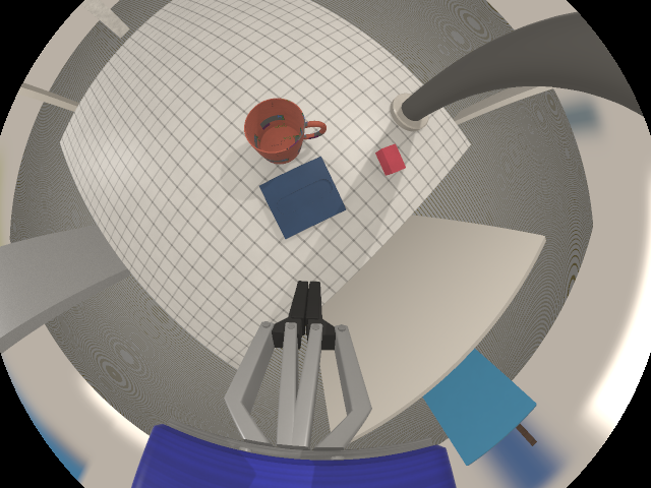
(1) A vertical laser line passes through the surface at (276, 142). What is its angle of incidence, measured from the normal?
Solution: ~0°
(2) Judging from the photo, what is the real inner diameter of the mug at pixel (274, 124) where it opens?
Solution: ~9 centimetres
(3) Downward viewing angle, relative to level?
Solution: ~78°
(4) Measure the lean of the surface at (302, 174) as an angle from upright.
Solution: ~90°
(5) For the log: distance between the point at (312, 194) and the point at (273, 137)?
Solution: ~14 centimetres
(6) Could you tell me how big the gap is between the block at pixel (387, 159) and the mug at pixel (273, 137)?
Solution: ~11 centimetres
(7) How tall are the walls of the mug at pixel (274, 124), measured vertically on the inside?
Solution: ~11 centimetres
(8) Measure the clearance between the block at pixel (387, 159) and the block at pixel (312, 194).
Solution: ~11 centimetres
